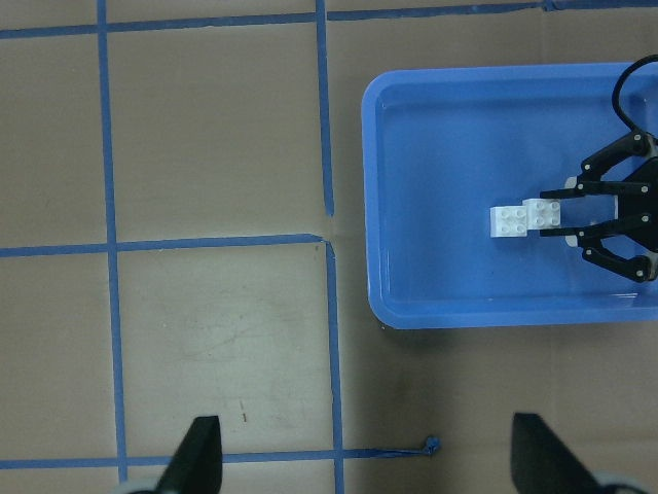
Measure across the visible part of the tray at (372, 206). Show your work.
Actual span ≈ 26.4 cm
Edges: (504, 67), (513, 325)
Apparent span = √((513 - 504)² + (325 - 67)²) = 258 px
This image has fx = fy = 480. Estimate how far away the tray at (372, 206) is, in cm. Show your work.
Depth = focal length × actual span / apparent span = 480 × 26.4 / 258 = 49.1 cm
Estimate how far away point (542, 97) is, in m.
0.514
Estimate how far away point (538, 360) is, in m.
0.521
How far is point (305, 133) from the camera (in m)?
0.523
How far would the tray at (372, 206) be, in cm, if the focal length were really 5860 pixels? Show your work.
Depth = focal length × actual span / apparent span = 5860 × 26.4 / 258 = 599.6 cm
